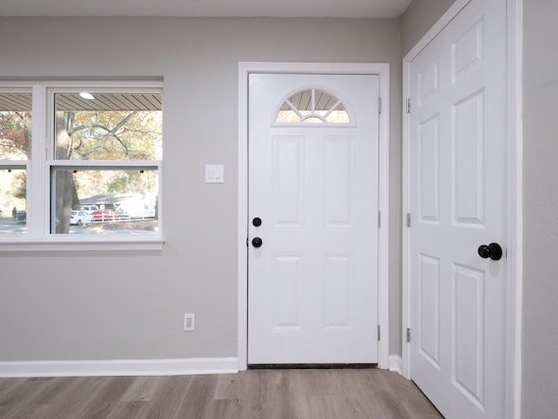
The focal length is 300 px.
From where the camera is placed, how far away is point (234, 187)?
6.74 feet

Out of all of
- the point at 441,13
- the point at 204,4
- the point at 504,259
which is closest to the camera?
the point at 504,259

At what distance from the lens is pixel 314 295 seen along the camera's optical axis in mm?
2076

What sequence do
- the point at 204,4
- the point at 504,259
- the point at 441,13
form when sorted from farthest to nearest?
the point at 204,4 > the point at 441,13 > the point at 504,259

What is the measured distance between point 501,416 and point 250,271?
144cm

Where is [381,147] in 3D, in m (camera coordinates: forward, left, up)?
(2.08, -0.71, 0.43)

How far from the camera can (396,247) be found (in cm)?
209

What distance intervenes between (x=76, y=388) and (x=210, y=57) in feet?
7.65

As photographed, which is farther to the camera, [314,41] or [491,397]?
[314,41]

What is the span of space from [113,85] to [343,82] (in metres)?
1.65

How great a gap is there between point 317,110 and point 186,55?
98cm

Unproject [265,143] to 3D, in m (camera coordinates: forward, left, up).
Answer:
(2.06, 0.10, 0.46)

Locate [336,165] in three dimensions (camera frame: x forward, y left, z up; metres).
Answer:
(2.07, -0.40, 0.31)

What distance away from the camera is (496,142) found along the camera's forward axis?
4.12ft

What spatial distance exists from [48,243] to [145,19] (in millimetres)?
1681

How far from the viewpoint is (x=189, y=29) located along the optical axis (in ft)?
6.68

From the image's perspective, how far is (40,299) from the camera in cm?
199

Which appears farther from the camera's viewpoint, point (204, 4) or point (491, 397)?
point (204, 4)

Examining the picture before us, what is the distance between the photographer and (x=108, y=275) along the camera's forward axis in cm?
202

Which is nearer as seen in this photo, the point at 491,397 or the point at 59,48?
the point at 491,397

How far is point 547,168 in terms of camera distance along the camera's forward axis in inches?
41.2

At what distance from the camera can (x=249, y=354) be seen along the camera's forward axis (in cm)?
206

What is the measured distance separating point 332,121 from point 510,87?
105 cm
